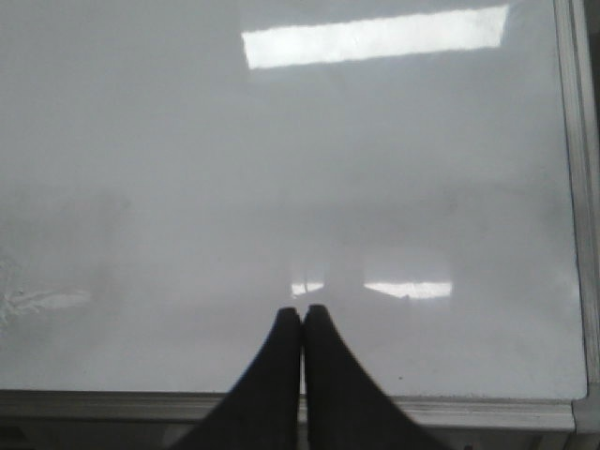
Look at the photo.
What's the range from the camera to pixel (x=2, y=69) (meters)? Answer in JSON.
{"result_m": 0.350}
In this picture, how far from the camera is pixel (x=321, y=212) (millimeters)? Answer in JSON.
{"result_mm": 318}
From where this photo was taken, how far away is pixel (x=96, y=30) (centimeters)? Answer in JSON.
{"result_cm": 34.5}
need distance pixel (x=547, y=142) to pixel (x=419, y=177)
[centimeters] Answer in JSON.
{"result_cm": 8.6}
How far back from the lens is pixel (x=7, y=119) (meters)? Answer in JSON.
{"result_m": 0.347}
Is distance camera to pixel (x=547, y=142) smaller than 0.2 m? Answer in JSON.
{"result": false}
